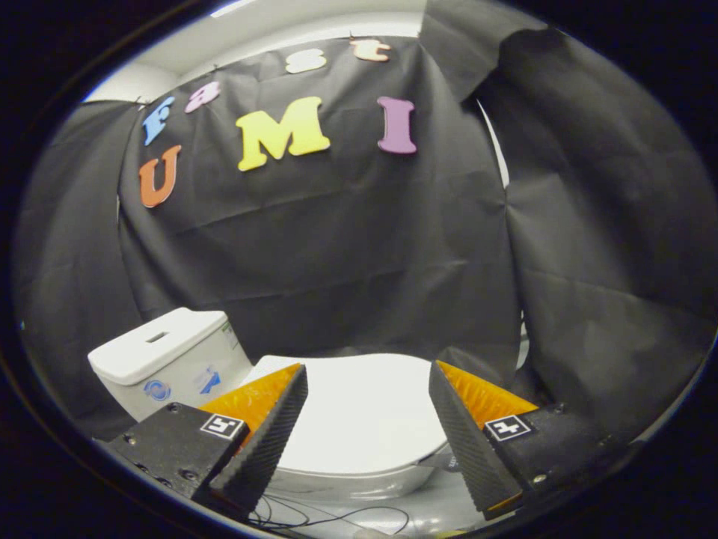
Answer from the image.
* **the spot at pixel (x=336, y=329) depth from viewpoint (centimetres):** 108.4
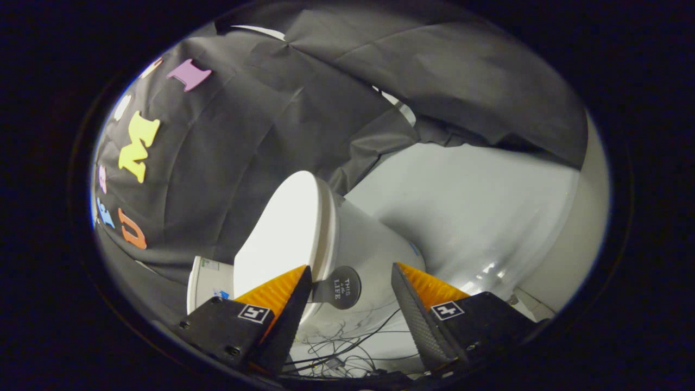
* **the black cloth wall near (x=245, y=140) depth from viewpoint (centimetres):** 72.2
